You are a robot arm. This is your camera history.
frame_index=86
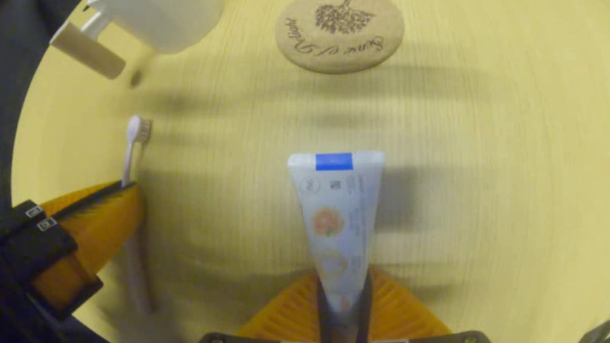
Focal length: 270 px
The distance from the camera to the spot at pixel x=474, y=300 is 12cm.
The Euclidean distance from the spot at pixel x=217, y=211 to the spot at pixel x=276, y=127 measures 6cm.
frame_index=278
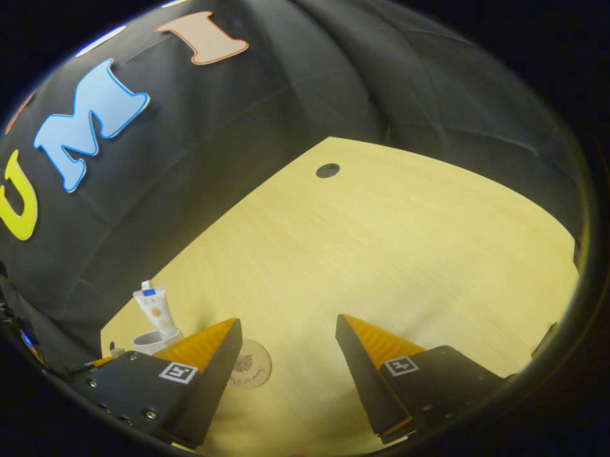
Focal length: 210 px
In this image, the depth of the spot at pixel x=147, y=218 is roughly 42cm.
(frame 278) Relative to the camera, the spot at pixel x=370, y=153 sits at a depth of 43cm.
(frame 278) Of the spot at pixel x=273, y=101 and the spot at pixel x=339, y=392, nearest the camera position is the spot at pixel x=339, y=392.
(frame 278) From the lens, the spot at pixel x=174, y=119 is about 33cm away.
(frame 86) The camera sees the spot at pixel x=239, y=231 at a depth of 14cm.
